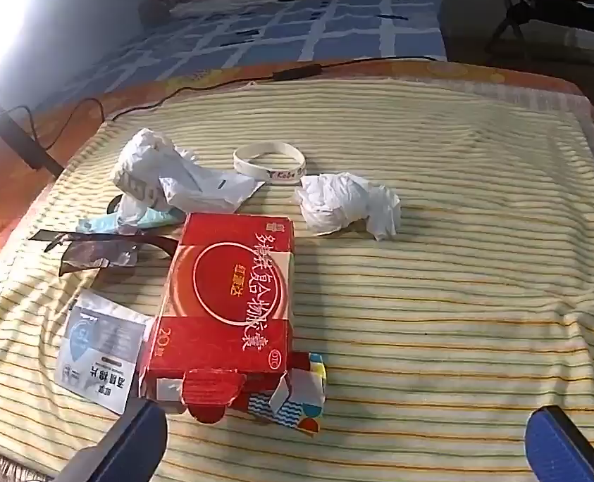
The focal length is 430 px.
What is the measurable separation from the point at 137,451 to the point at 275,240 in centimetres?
21.5

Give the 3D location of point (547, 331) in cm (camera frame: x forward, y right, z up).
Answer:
(22.8, 15.2, -5.3)

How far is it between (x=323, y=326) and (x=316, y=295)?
26 mm

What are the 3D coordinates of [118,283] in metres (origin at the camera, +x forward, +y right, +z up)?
(0.327, -0.144, -0.032)

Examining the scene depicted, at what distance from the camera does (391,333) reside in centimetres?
25.4

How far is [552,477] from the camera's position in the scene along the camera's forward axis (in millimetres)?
79

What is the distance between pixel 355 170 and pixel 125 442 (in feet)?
1.062

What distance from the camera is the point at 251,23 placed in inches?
41.10

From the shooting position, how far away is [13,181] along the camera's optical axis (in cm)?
56.4

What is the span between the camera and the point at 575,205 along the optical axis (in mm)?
312

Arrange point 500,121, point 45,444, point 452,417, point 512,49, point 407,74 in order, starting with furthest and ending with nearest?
point 512,49, point 407,74, point 500,121, point 45,444, point 452,417

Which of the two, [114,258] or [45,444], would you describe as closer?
[45,444]

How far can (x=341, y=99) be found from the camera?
0.489 metres

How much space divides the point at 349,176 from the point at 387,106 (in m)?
0.164

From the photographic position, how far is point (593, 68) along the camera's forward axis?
4.303 feet

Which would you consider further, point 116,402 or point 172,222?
point 172,222

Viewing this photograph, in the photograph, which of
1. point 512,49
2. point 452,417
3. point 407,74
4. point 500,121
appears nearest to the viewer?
point 452,417

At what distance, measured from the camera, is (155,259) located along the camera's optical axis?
339 mm

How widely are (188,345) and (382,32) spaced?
2.556 feet

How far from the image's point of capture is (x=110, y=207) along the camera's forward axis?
392 mm

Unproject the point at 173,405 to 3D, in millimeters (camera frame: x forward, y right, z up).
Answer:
(211, -67, -85)

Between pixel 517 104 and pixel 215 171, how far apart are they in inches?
13.74

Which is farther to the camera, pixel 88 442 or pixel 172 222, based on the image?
pixel 172 222
